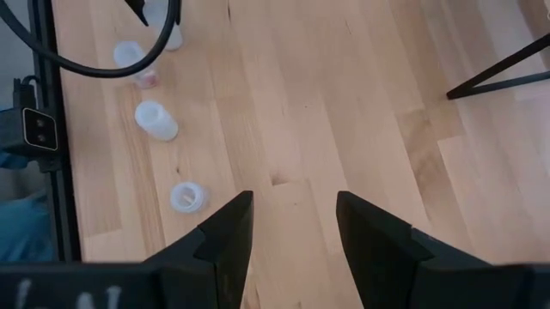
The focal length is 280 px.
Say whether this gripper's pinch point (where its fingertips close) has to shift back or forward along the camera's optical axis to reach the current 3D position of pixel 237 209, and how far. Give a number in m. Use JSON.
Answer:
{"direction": "back", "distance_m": 0.023}

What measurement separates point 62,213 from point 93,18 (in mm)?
264

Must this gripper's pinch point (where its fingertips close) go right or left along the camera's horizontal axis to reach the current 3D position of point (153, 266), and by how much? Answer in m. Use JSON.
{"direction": "left", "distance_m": 0.026}

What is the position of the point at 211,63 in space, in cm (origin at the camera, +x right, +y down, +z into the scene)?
(-8.5, -12.4, 38.0)

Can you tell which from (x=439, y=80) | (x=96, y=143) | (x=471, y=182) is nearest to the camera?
(x=96, y=143)

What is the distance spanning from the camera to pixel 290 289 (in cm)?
33.4

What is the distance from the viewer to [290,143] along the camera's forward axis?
14.47 inches

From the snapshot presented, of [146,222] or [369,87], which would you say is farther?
[369,87]

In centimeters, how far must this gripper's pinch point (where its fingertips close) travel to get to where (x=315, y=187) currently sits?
25.5

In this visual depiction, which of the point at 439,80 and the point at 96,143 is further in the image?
the point at 439,80

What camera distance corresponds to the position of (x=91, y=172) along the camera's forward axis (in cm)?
34.3

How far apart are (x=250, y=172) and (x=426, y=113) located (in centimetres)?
26.0

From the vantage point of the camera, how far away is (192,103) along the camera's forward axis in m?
0.368

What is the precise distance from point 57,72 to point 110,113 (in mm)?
96

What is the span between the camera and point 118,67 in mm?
369

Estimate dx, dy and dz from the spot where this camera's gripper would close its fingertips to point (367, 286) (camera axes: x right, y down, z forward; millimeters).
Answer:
(18, 21, -25)

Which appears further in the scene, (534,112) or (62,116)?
(534,112)

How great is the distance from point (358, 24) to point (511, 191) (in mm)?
317

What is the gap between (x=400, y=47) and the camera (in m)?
0.408

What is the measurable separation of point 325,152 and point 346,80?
0.360 feet

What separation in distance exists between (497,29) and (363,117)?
26.7 cm

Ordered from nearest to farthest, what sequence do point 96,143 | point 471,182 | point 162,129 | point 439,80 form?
point 162,129 < point 96,143 < point 471,182 < point 439,80

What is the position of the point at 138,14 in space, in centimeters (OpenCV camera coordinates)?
(-16.0, -16.6, 32.6)

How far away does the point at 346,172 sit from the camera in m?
0.366

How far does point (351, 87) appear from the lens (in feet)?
1.279

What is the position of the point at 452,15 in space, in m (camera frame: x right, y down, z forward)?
(0.275, -0.216, 0.426)

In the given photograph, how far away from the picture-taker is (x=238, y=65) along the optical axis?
0.383 metres
